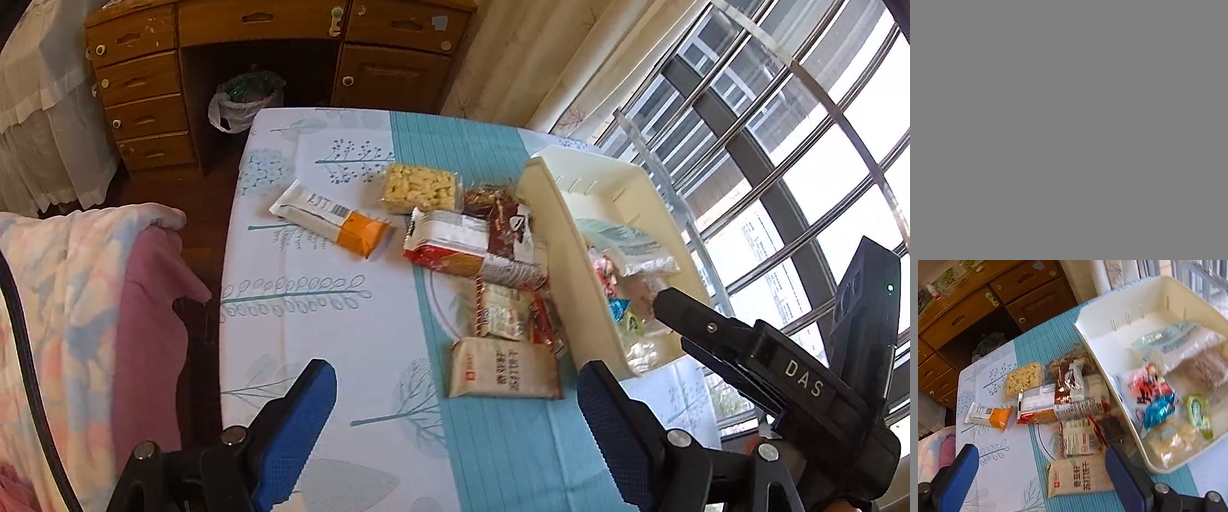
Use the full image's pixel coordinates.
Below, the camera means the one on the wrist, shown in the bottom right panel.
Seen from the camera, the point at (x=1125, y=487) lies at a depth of 85 millimeters.
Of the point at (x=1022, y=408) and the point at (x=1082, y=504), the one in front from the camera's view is the point at (x=1082, y=504).
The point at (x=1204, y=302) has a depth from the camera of 292 millimeters.
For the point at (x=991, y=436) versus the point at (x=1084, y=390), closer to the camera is the point at (x=1084, y=390).
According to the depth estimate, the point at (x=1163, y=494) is 71 millimeters from the camera.
